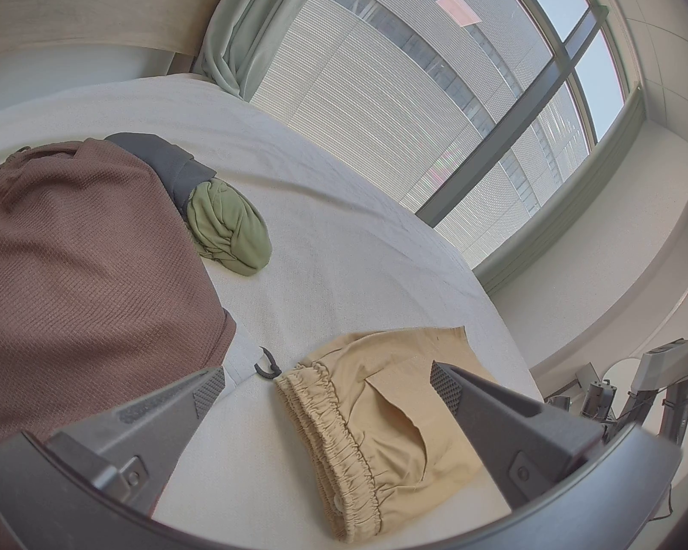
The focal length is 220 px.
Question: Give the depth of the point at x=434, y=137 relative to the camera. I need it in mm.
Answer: It's roughly 1157 mm from the lens.

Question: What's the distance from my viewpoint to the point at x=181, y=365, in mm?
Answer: I'd say 114 mm.

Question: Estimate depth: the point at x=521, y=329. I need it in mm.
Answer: Somewhere near 1606 mm.

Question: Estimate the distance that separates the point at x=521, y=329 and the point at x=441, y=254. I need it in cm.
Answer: I get 132.5 cm.

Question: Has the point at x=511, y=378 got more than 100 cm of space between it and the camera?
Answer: nope

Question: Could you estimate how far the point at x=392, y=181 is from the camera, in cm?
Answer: About 133.9 cm from the camera.

